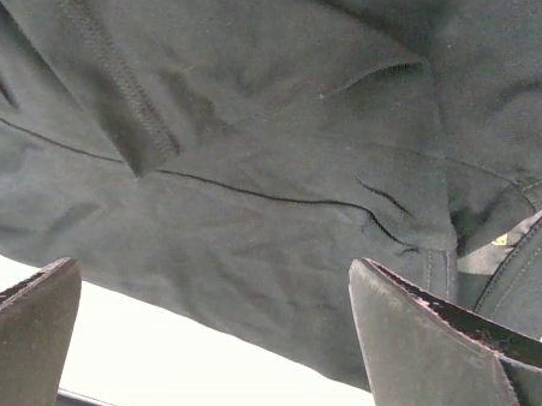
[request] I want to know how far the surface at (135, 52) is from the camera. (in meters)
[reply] The depth is 0.188 meters.
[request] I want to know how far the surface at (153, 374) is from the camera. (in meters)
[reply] The depth is 0.333 meters.
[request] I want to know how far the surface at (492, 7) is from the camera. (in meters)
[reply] The depth is 0.161 meters.
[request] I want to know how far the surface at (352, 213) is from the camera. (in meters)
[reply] The depth is 0.214 meters.
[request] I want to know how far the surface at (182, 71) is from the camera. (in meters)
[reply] The depth is 0.193 meters.
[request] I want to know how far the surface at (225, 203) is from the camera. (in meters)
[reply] The depth is 0.224 meters.
